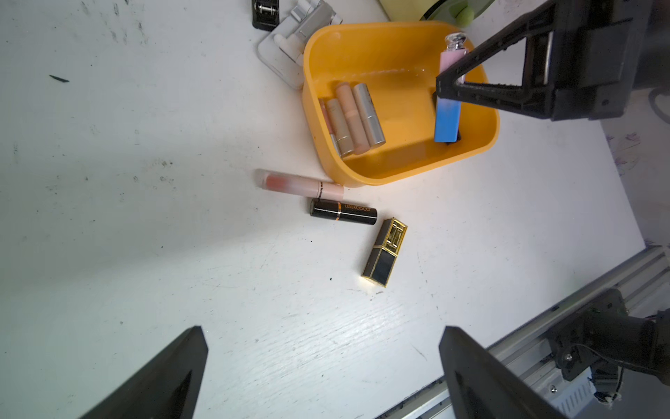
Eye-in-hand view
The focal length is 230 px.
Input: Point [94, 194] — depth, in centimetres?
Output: It's 21.2 centimeters away.
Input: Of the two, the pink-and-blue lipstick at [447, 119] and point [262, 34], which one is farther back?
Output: Looks like point [262, 34].
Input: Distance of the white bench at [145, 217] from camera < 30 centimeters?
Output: Yes
